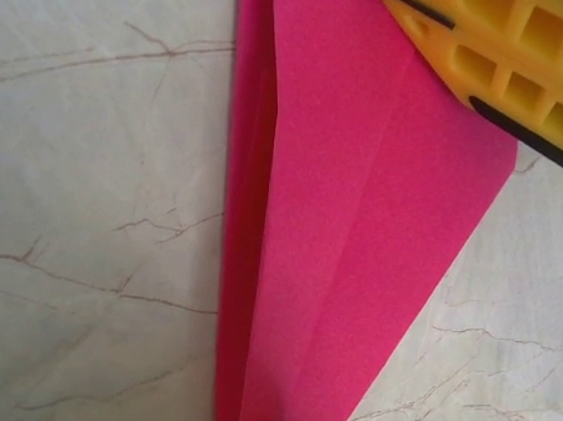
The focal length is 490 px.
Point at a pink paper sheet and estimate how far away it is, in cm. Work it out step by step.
Pixel: (357, 196)
Endpoints: (357, 402), (381, 3)
Apparent size = √((381 - 357)² + (402 - 3)²) = 400 px
Physical size ≈ 9.0 cm
Depth = focal length · physical size / apparent size = 490 · 9.0 / 400 = 11.0 cm
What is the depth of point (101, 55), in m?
0.07
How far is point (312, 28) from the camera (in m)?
0.10
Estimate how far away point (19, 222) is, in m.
0.07
